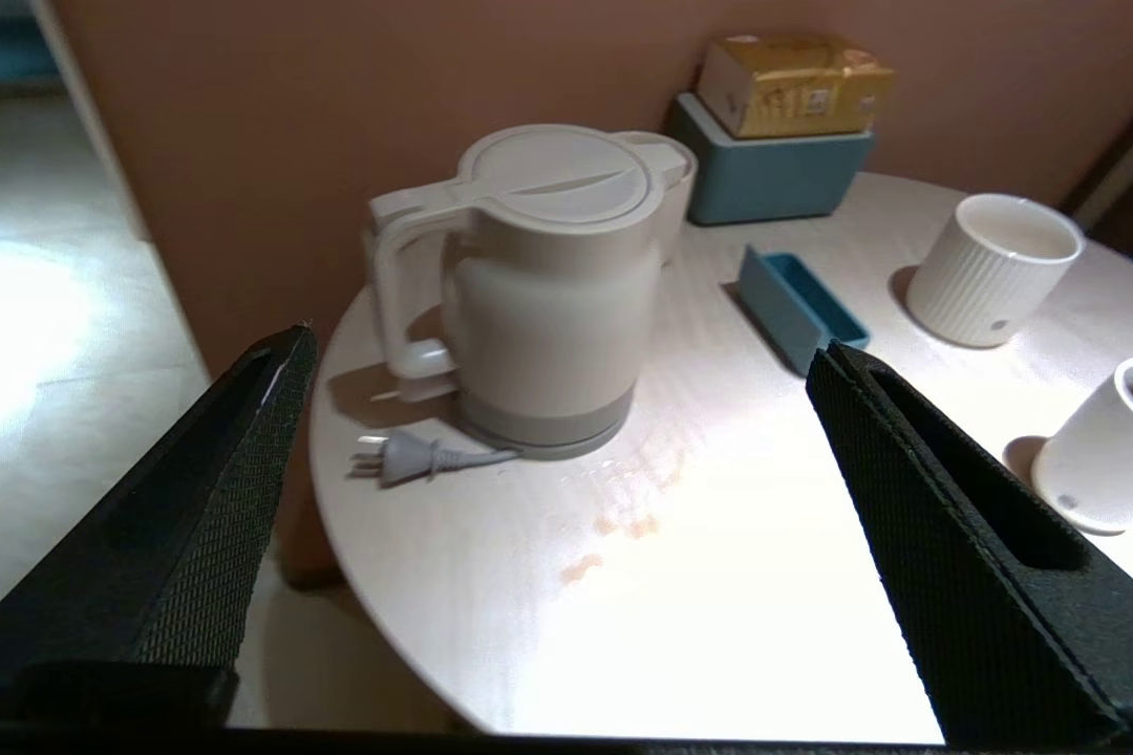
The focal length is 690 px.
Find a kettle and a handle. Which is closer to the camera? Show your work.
Kettle: pixel (559, 208), depth ≈ 38.0 cm
Handle: pixel (419, 360), depth ≈ 44.7 cm
Comparison: 38.0 < 44.7
Closer: kettle
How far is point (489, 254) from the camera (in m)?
0.393
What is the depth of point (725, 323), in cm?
60.6
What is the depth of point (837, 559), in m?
0.448
